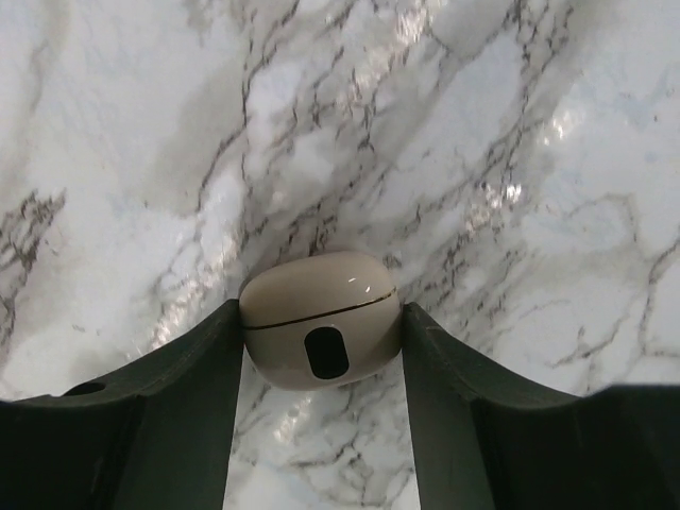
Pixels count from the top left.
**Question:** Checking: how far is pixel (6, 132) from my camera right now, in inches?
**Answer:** About 5.4 in

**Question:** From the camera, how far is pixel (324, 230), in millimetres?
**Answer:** About 149 mm

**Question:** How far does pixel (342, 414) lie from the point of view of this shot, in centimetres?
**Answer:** About 16.6 cm

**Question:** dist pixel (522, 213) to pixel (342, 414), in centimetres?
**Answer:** About 10.3 cm

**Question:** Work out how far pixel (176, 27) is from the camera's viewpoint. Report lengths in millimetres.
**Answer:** About 132 mm

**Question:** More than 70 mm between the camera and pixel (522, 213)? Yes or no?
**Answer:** Yes

